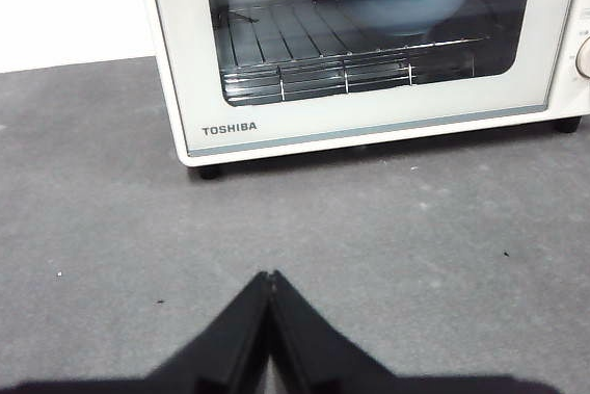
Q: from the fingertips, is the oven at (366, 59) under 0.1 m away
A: No.
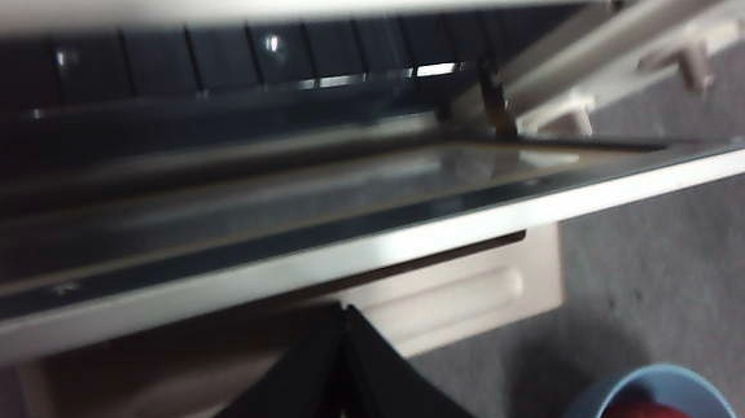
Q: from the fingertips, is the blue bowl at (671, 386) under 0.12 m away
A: No.
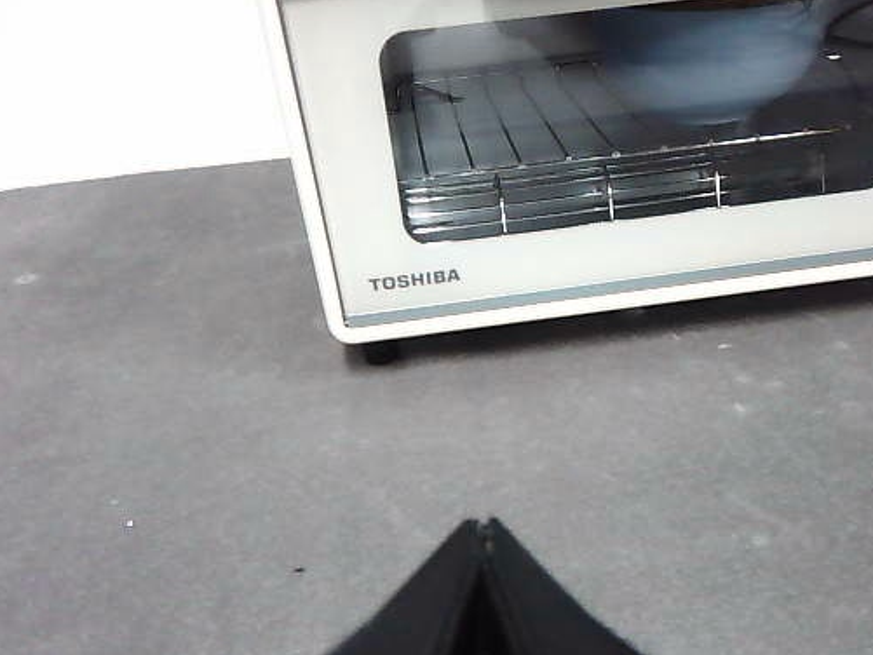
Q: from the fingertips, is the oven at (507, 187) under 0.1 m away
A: No.
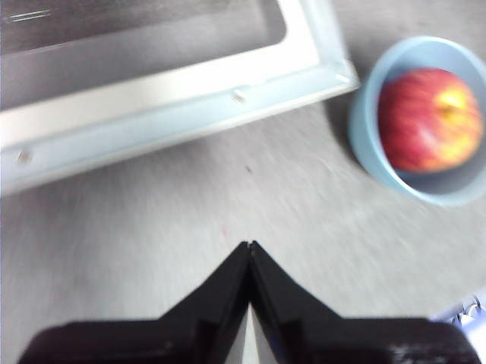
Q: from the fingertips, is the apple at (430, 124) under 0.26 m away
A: Yes.
